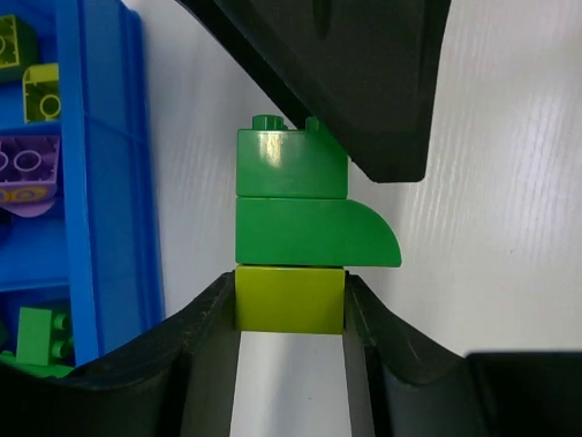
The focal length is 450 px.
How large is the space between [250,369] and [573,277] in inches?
7.85

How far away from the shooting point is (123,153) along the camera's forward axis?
10.36 inches

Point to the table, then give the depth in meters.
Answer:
(538,204), 0.258 meters

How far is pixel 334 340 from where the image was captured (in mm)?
270

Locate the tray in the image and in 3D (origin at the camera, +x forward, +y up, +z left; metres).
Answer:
(112,181), at (0.243, 0.019, 0.094)

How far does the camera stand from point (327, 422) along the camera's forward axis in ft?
0.878

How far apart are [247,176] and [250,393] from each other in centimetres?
19.0

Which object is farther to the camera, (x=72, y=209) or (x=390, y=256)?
(x=72, y=209)

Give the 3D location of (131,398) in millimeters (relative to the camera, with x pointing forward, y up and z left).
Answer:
(57, -23, 20)

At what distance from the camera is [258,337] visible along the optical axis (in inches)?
10.86

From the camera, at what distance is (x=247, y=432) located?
27.4 centimetres

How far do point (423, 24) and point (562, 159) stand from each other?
22.1 cm

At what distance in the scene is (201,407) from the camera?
0.091m

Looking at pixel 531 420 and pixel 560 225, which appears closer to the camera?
pixel 531 420

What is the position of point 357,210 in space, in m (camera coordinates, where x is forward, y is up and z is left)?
(0.126, 0.002, -0.019)

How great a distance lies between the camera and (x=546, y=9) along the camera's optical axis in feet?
0.864

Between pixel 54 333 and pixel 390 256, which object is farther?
pixel 54 333

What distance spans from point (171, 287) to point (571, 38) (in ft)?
0.936

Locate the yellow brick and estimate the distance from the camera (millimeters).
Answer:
(289, 303), 128 millimeters

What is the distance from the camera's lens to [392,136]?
0.293ft
